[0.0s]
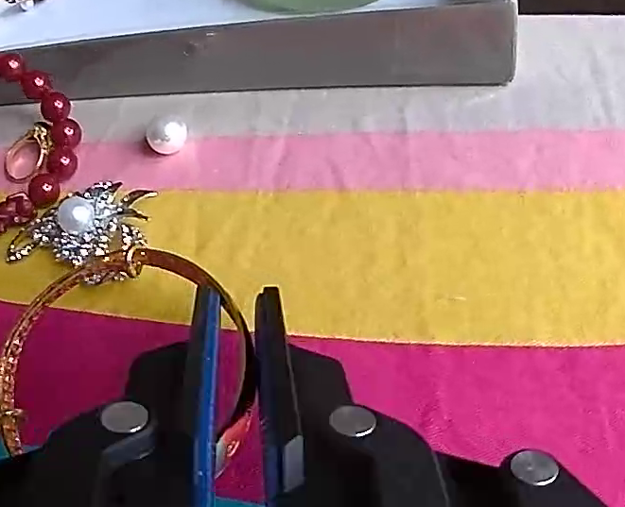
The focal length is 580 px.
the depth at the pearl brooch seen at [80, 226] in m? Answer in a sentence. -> The pearl brooch seen at [80, 226] sits 0.167m from the camera.
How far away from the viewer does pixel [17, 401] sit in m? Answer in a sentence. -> The distance from the camera to pixel [17, 401] is 0.147m.
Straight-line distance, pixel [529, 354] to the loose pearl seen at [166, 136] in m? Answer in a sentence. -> From pixel [529, 354] to the loose pearl seen at [166, 136] it is 0.130m.
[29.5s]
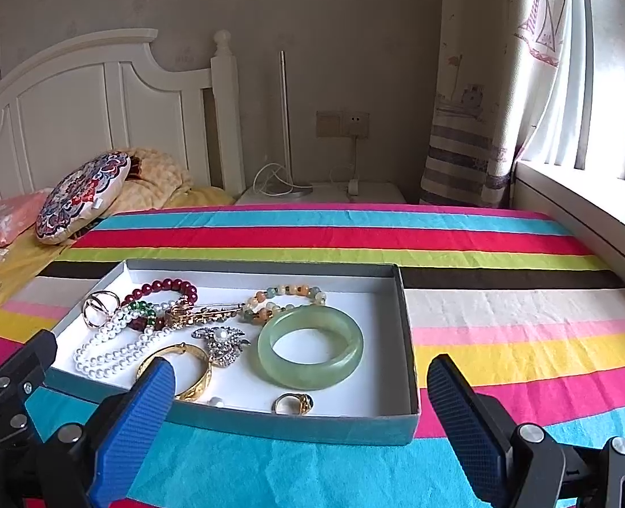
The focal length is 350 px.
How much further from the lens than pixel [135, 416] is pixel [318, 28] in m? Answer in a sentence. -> The extra depth of pixel [318, 28] over pixel [135, 416] is 0.919m.
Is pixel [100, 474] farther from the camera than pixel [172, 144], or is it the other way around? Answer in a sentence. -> As for pixel [100, 474] and pixel [172, 144], the farther away is pixel [172, 144].
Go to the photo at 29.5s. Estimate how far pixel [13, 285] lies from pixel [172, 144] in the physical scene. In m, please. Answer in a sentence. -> In the real scene, pixel [172, 144] and pixel [13, 285] are separated by 0.740m, point to point.
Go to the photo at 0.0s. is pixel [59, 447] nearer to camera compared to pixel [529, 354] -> yes
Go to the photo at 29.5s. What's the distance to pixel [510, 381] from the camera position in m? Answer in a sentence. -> Along the camera's viewing axis, pixel [510, 381] is 0.225m out.
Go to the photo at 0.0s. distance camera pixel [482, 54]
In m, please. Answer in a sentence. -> The scene depth at pixel [482, 54] is 0.170m.
